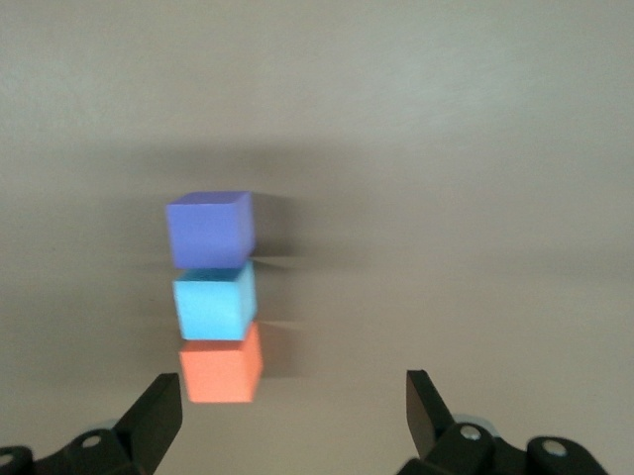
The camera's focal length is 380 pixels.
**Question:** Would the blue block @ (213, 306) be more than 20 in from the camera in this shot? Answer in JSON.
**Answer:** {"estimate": false}

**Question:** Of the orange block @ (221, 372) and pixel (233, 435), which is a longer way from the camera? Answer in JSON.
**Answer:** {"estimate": "pixel (233, 435)"}

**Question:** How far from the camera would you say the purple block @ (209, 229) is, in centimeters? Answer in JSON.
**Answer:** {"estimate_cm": 34}

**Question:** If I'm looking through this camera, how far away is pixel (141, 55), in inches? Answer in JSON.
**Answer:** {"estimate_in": 14}

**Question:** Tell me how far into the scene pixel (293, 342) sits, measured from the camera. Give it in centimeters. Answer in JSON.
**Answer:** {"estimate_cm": 44}

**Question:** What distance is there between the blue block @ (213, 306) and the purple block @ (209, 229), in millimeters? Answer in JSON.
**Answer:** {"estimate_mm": 74}

